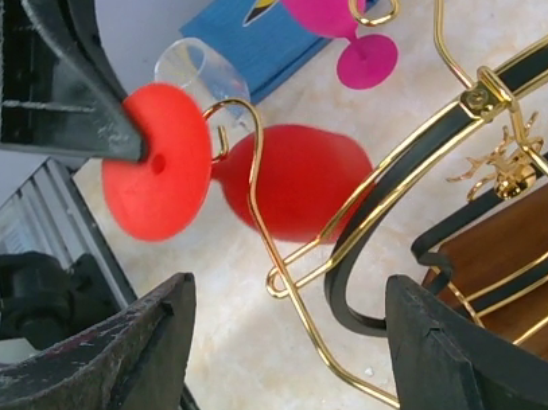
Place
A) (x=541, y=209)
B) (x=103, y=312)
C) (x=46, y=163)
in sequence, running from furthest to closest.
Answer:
(x=46, y=163), (x=103, y=312), (x=541, y=209)

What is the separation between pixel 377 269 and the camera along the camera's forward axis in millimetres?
509

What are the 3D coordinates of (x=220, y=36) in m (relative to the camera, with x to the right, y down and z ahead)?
(-0.072, -0.227, 0.718)

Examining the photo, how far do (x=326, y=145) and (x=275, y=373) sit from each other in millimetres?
288

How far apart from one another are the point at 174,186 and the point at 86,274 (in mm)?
494

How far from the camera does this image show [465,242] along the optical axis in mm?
472

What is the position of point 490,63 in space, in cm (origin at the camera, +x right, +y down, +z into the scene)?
(22.3, -14.6, 53.0)

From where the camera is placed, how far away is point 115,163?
0.26m

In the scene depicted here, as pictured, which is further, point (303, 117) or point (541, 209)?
point (303, 117)

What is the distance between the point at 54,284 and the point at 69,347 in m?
0.52

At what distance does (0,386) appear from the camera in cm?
7.4

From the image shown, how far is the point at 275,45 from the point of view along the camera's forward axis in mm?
664

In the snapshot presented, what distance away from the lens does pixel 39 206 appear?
798 mm

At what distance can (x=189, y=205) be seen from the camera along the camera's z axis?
23.4 cm

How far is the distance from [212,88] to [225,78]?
0.066 ft

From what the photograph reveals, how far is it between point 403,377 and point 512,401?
6.3cm

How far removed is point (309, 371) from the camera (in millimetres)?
505

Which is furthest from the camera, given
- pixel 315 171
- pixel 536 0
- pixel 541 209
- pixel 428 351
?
pixel 536 0

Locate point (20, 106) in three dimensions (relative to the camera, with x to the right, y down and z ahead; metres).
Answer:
(-0.127, -0.050, 0.272)

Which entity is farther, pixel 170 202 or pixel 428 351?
pixel 170 202

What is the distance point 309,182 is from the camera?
0.30 m

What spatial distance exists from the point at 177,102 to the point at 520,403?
0.21 meters

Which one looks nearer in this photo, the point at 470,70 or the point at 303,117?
the point at 470,70
